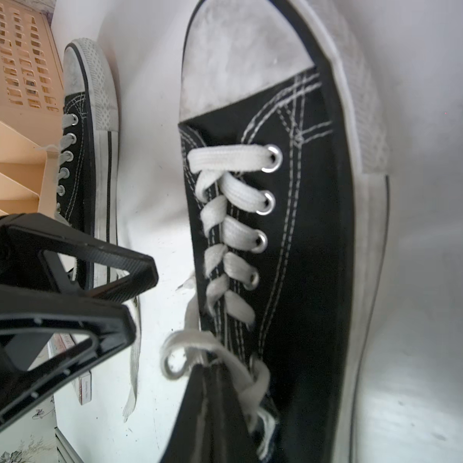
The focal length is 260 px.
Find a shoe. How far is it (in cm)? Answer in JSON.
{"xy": [87, 159], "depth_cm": 25.3}
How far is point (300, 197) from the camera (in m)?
0.094
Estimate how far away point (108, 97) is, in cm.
24.6
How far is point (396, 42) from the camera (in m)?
0.089
